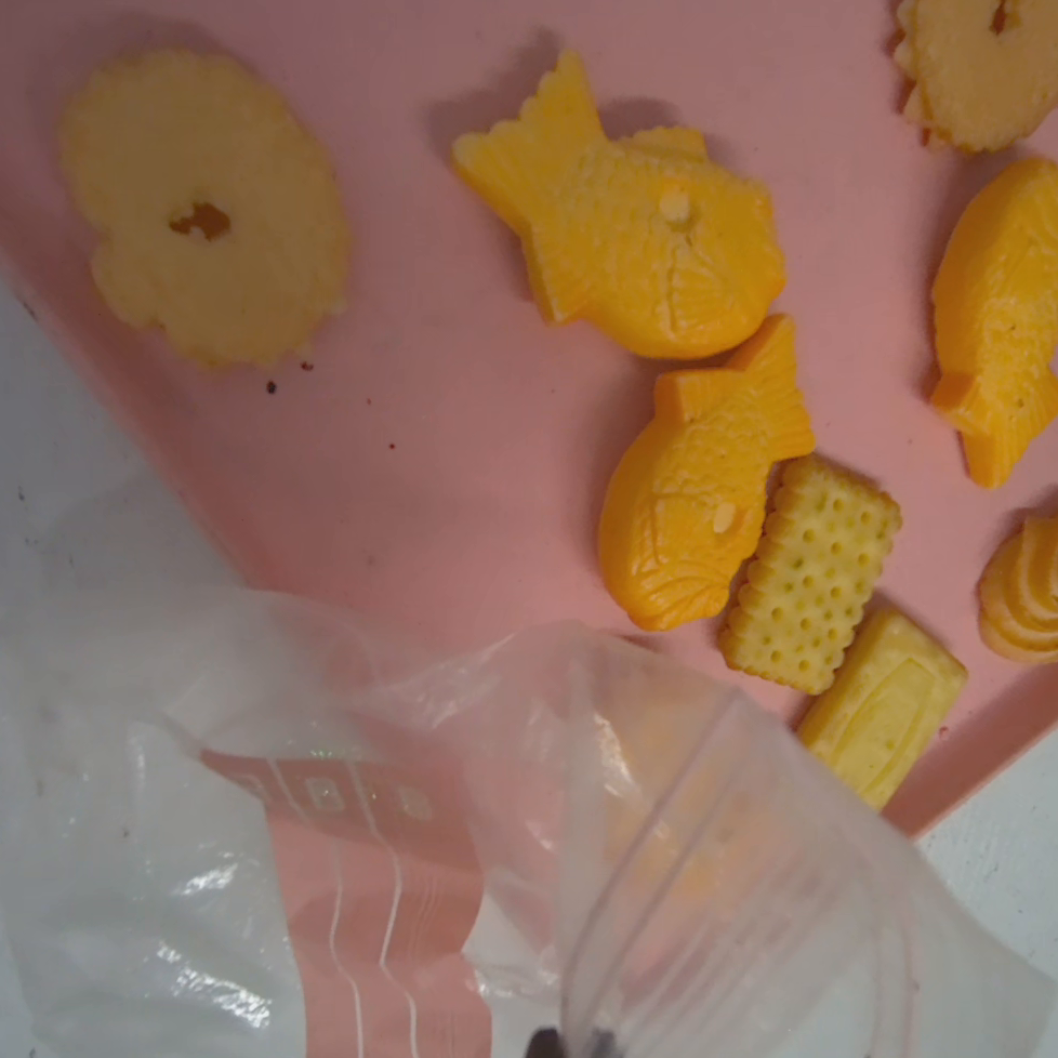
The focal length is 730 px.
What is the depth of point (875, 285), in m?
0.163
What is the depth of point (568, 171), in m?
0.129
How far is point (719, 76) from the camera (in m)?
0.140
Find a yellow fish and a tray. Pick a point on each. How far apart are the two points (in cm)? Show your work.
Yellow fish: pixel (650, 234), depth ≈ 13.3 cm
Tray: pixel (398, 491), depth ≈ 14.6 cm
Difference across the image ≈ 6.4 cm
Depth difference = 14.6 - 13.3 = 1.3 cm
Total distance = √(difference across the image² + depth difference²) = √(6.4² + 1.3²) = 6.5 cm
